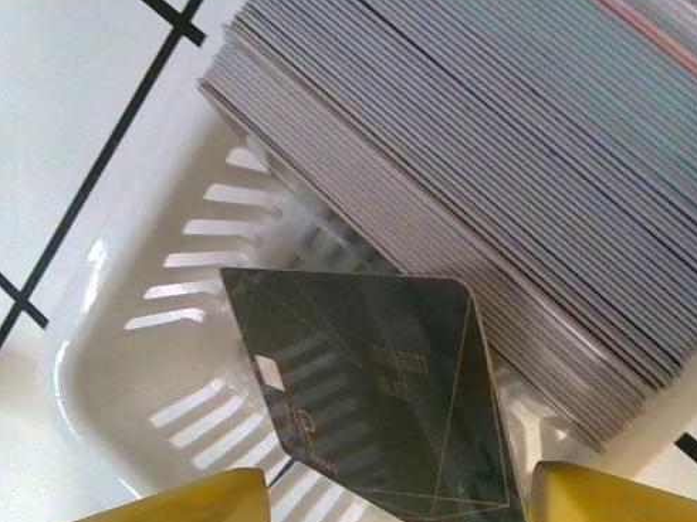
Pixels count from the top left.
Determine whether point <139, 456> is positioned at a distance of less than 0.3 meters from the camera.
Yes
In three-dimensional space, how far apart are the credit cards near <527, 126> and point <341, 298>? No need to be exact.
0.04 meters
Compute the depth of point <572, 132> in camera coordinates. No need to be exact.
0.07 meters
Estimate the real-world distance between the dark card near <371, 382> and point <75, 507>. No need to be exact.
0.14 meters
